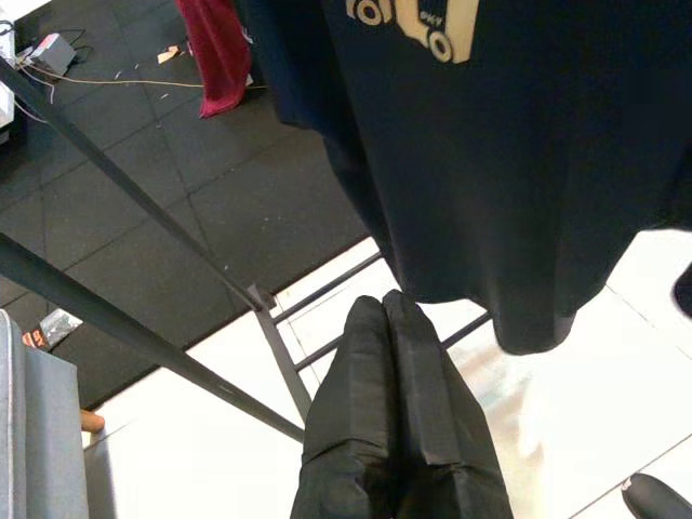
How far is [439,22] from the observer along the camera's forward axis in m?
0.229

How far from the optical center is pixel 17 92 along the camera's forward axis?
45.5 centimetres

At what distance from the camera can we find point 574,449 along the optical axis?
685 millimetres

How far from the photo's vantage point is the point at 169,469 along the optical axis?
0.841 m

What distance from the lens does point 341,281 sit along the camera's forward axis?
31.72 inches

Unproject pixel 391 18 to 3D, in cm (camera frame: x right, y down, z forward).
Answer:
(2.4, -14.0, 25.4)

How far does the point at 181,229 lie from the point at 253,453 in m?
0.443

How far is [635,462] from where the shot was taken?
0.657 metres

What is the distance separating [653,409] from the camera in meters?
0.684

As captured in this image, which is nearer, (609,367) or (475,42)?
(475,42)

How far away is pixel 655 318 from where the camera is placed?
2.448 feet

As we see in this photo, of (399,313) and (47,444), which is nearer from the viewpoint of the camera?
(399,313)

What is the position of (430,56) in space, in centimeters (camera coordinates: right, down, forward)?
(4.7, -11.8, 25.3)

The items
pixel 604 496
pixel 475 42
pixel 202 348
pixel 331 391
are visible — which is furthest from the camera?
pixel 202 348

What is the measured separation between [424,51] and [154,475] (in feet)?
2.941

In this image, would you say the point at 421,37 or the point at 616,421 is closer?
the point at 421,37

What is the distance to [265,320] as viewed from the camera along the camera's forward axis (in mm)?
806

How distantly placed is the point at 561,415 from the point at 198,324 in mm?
749

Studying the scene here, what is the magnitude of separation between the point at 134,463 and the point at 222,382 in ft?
1.969

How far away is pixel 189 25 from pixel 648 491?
1431 millimetres

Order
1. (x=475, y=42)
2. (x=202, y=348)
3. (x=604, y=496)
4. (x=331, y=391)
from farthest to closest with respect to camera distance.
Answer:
1. (x=202, y=348)
2. (x=604, y=496)
3. (x=475, y=42)
4. (x=331, y=391)

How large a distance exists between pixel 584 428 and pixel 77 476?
806mm

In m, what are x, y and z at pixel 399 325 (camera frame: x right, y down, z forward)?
(0.009, 0.012, 0.083)
